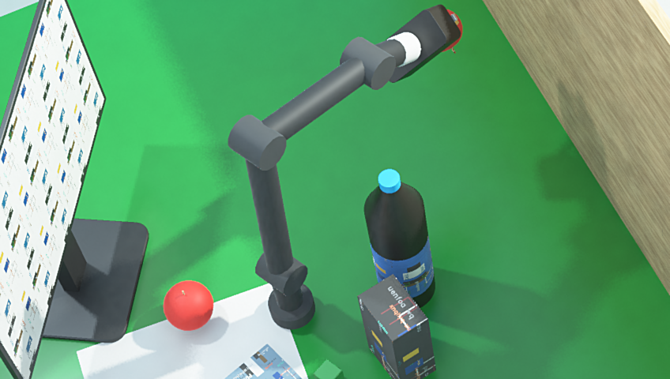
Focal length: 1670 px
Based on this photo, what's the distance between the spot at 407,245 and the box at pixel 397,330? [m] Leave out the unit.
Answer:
0.13
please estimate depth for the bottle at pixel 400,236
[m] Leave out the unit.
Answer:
2.41
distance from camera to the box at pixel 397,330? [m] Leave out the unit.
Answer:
2.39
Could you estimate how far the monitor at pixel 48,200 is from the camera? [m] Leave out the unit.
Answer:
2.48
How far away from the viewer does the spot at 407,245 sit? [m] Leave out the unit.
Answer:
2.43
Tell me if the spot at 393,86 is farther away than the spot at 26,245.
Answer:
yep
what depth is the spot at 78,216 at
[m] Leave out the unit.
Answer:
2.76
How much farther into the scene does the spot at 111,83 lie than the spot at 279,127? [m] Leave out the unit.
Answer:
0.66
